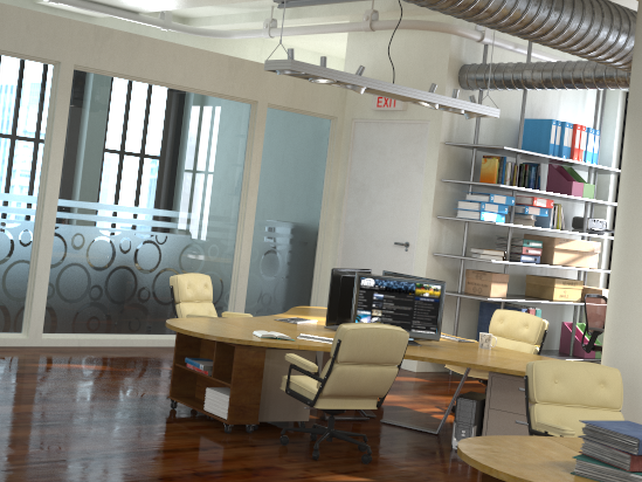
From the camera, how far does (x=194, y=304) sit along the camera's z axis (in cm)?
1015

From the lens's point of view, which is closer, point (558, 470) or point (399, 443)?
point (558, 470)

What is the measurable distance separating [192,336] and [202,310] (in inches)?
57.5

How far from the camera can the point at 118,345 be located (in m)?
11.6

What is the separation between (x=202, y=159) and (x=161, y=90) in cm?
104

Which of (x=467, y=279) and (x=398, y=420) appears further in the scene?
(x=467, y=279)

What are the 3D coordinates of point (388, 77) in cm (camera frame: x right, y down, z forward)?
(84, -208, 1352)

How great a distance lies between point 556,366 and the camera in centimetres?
700

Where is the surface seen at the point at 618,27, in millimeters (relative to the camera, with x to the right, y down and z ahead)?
(2403, -1776, 9076)

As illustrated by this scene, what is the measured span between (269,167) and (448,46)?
261 cm

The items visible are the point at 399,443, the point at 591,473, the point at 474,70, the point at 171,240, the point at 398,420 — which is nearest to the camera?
the point at 591,473

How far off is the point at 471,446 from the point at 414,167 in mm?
8144

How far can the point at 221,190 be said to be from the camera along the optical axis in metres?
12.6

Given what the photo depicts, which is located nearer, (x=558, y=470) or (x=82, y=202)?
(x=558, y=470)

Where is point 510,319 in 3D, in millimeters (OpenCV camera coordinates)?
(1808, 758, 10855)

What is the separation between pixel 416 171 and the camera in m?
13.2

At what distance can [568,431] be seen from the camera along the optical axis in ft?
21.3

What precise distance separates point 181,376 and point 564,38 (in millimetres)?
4133

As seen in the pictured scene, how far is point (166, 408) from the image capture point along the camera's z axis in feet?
28.4

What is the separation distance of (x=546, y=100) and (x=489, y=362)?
263 inches

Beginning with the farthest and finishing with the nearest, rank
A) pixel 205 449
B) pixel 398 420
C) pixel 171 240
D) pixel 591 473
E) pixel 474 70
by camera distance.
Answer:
pixel 474 70 → pixel 171 240 → pixel 398 420 → pixel 205 449 → pixel 591 473

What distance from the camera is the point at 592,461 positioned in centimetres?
501

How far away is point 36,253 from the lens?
1066 centimetres
